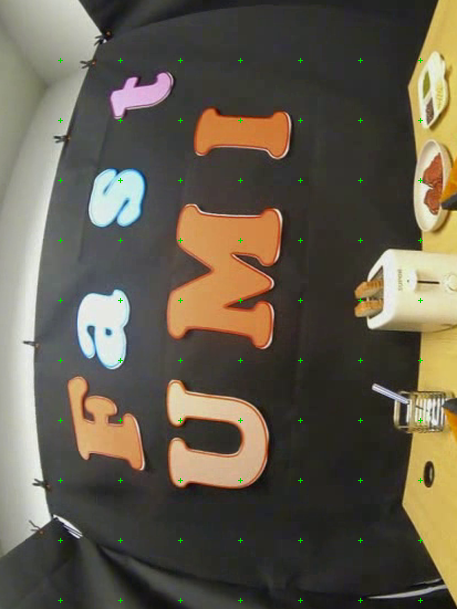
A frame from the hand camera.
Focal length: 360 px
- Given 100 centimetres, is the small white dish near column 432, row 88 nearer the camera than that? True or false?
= true
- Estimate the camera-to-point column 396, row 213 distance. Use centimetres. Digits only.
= 75.4
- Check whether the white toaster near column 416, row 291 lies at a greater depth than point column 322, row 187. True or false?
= false
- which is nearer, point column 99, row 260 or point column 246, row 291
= point column 246, row 291
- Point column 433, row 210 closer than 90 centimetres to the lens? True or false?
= true
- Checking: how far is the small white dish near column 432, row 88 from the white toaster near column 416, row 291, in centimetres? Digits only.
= 44.0
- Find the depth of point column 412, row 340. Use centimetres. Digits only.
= 71.9
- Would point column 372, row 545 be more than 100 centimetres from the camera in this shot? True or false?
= false
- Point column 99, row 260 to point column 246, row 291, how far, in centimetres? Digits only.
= 54.5
